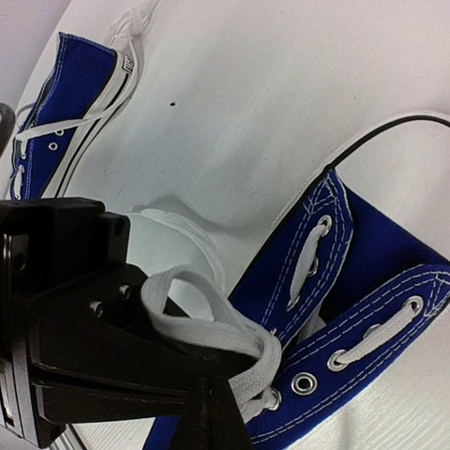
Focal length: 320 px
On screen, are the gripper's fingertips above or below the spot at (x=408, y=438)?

above

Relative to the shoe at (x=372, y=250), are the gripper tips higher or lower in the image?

lower

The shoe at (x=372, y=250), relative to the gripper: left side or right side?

right

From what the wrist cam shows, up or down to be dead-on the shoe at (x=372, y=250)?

up

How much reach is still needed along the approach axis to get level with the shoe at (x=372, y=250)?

approximately 35 mm

